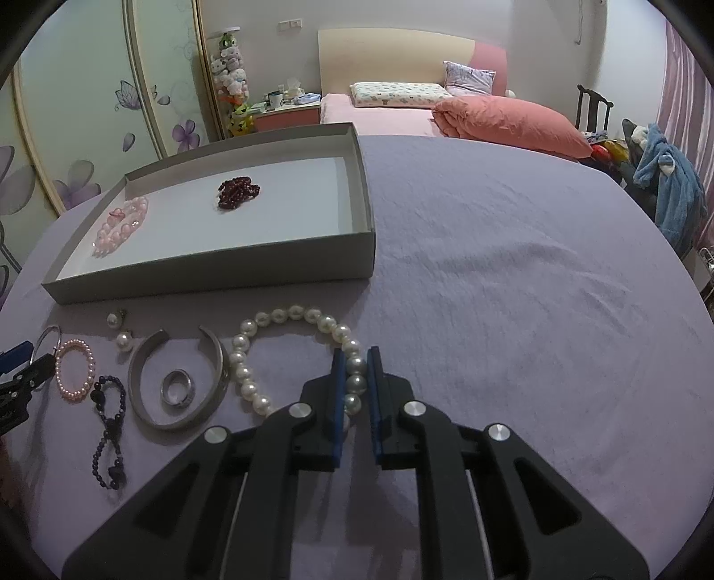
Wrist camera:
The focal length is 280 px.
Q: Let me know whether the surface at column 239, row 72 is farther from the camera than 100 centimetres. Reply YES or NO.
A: YES
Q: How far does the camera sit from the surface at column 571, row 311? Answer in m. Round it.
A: About 0.14 metres
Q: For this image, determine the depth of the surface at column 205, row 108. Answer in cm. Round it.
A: About 149 centimetres
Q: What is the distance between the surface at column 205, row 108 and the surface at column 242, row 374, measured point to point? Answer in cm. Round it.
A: About 225 centimetres
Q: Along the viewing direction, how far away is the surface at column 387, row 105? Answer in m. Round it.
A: About 1.38 metres
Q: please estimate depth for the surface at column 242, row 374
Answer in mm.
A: About 122 millimetres
